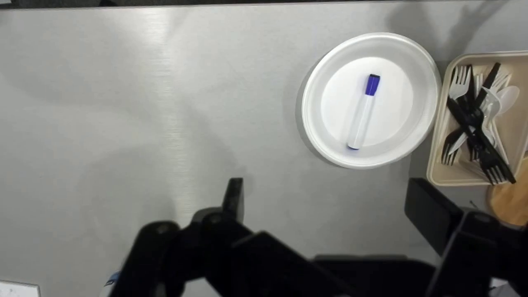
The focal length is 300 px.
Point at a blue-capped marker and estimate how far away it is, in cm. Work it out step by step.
Pixel: (361, 117)
Opposite edges: (353, 149), (372, 73)
Size in the image = √((372 − 353)² + (149 − 73)²) = 78 px
Actual size ≈ 13.1 cm
Depth = focal length × actual size / size in the image = 300 × 13.1 / 78 = 50.4 cm
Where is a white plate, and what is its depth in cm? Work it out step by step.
Pixel: (392, 111)
Opposite edges: (355, 168), (381, 32)
Size in the image = √((381 − 355)² + (168 − 32)²) = 138 px
Actual size ≈ 22.4 cm
Depth = focal length × actual size / size in the image = 300 × 22.4 / 138 = 48.7 cm
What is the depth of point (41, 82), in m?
0.503
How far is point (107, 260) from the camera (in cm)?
64.6
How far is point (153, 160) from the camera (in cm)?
55.9
